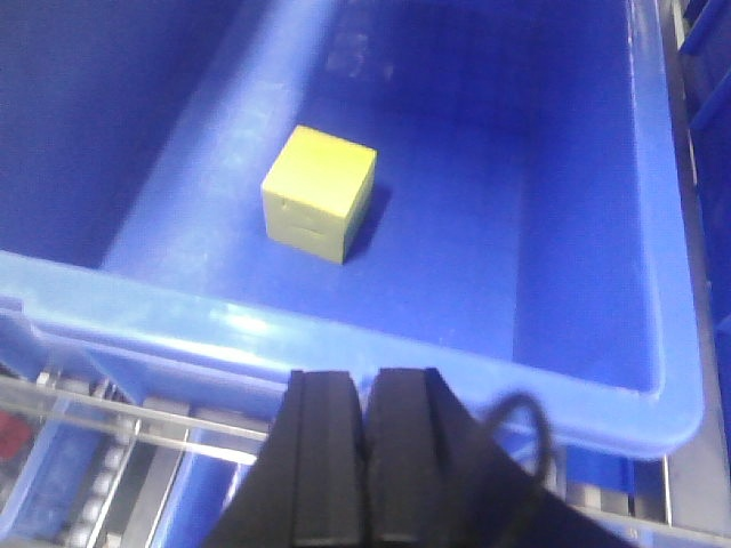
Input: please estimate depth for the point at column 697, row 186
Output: 46.1cm
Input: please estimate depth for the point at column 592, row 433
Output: 19.0cm
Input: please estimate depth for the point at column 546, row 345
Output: 31.6cm
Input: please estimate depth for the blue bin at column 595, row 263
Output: 27.5cm
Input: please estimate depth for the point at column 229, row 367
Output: 19.2cm
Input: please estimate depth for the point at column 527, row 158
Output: 47.1cm
